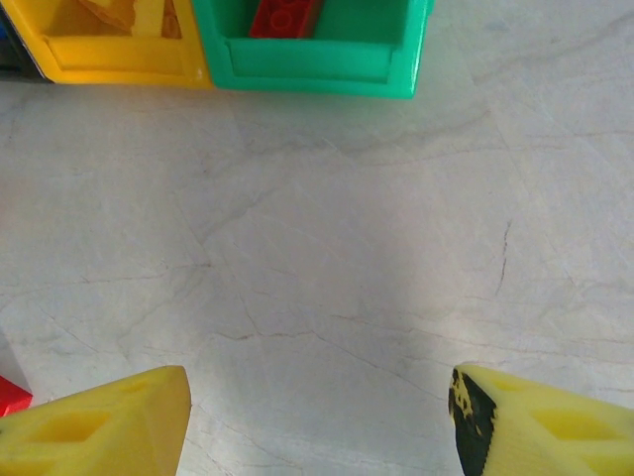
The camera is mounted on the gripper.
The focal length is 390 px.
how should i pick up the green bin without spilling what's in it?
keep it level and lift gently
How far do you reckon the spot at pixel [461, 42] is from the spot at pixel [360, 287]? Give it in centimetres.
16.4 centimetres.
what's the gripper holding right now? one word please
nothing
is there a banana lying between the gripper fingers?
no, there's no banana there.
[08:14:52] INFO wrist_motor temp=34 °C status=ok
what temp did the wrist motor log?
34 °c
What depth does the camera see the green bin at [317, 59] at? Give it in centimetres.
21.3 centimetres.
Estimate how far from the lens the yellow bin at [119, 55] is. Give it in centimetres.
23.8 centimetres.
how far is the green bin at [317, 59] from the yellow bin at [119, 55] in real life
Give it in centimetres.
12.5 centimetres.
